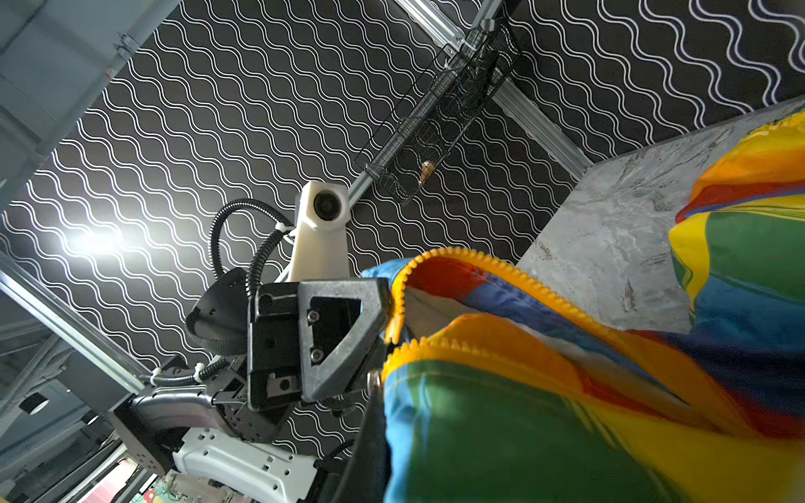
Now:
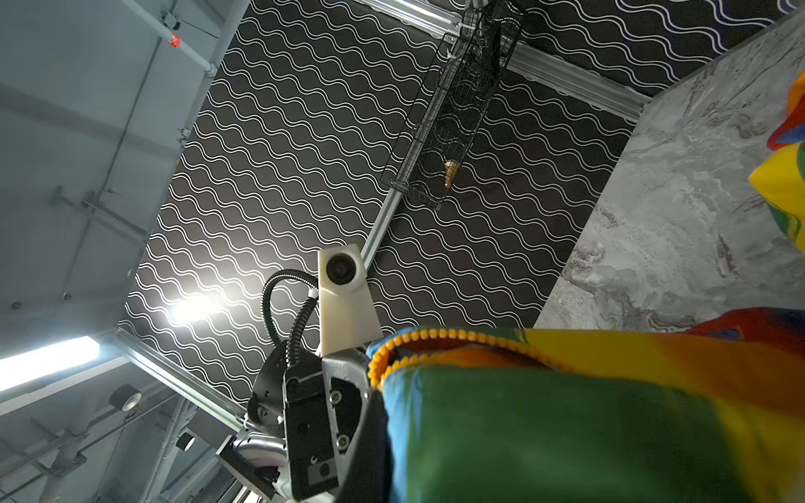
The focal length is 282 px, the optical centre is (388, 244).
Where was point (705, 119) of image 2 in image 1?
[632, 189]
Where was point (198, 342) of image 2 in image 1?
[99, 280]
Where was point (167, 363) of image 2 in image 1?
[48, 297]
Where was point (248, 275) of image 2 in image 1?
[183, 218]
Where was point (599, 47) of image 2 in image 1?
[567, 107]
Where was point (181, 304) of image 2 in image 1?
[85, 231]
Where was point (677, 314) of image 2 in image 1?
hidden
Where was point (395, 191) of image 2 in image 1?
[367, 176]
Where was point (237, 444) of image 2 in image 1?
[137, 401]
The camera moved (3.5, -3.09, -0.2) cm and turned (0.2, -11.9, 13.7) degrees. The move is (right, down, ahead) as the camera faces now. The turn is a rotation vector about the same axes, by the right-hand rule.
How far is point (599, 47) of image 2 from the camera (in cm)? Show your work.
In image 1: (567, 107)
Lens distortion: small, but non-square pixels can throw off triangulation
Estimated depth ≈ 53.9 cm
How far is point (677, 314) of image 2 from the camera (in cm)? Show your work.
In image 1: hidden, so can't triangulate
Estimated depth ≈ 30.3 cm
